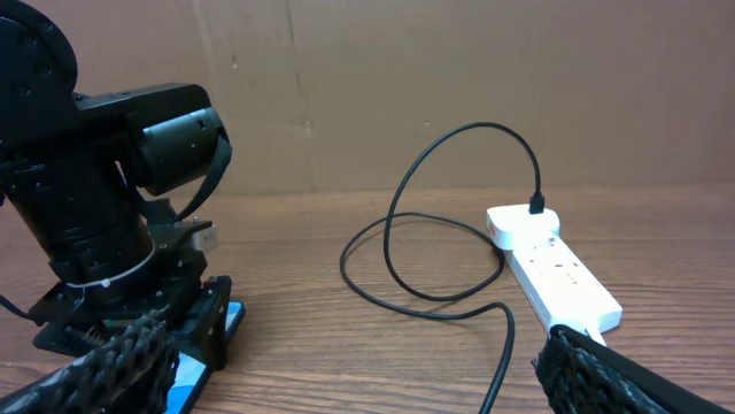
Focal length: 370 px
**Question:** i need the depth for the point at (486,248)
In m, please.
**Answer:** Somewhere near 0.45 m.

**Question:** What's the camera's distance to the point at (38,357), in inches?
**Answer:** I'd say 14 in.

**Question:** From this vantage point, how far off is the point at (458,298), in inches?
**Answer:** Maybe 15 in.

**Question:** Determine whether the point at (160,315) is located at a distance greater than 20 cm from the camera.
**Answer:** Yes.

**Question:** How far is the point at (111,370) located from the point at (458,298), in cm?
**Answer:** My estimate is 34 cm.

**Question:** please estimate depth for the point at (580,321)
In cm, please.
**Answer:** Close to 30 cm.

